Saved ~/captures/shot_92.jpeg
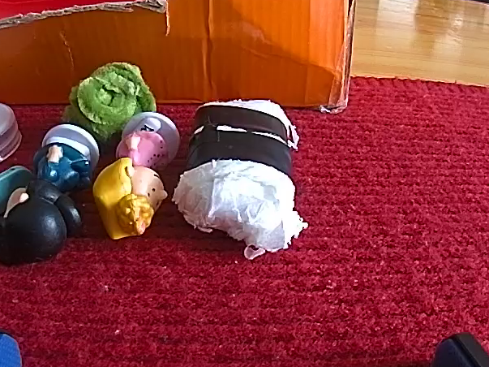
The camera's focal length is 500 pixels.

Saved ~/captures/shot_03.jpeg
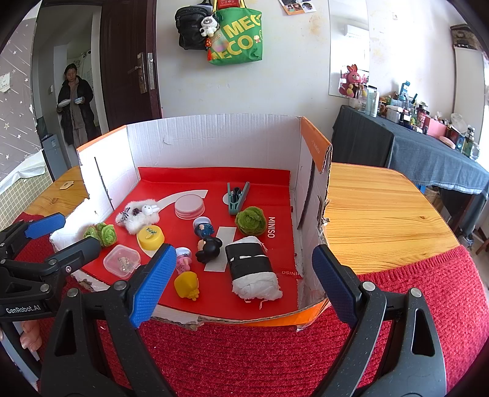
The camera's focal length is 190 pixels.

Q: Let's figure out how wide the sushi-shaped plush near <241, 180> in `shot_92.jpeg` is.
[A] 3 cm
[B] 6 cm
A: [A]
